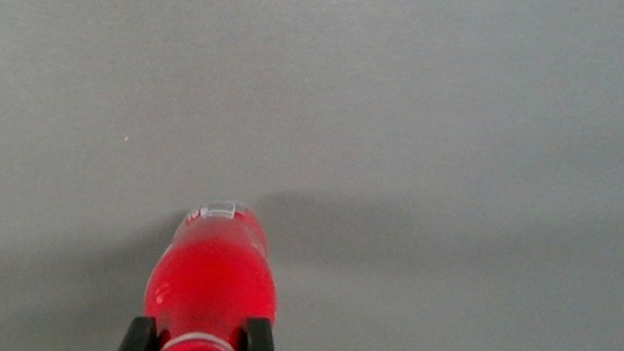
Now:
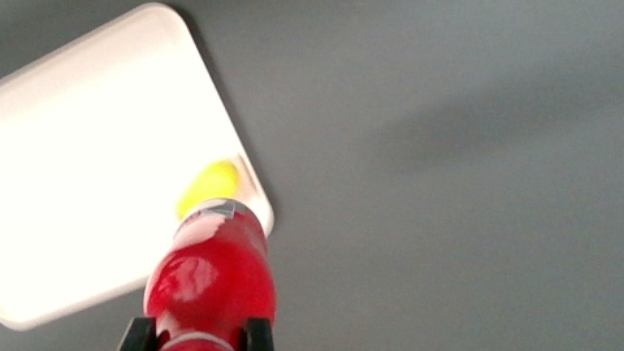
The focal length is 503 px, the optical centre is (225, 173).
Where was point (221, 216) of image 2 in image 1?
moved
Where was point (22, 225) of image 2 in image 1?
out of view
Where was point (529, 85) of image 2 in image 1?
[277, 96]
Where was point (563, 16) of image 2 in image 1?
[330, 22]
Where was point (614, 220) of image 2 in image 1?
[339, 291]
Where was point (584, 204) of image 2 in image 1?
[310, 263]
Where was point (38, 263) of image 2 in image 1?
out of view
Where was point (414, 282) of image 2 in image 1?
[90, 316]
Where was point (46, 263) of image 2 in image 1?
out of view
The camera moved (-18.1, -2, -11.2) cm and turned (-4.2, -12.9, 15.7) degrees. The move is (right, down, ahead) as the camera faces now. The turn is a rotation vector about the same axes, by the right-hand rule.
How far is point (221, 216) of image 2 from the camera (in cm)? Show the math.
Same point in image 1: it moved, so can't triangulate
Depth by eye: about 21.4 cm
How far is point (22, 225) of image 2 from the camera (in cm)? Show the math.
Same point in image 1: out of view, so can't triangulate
Depth by eye: about 56.4 cm
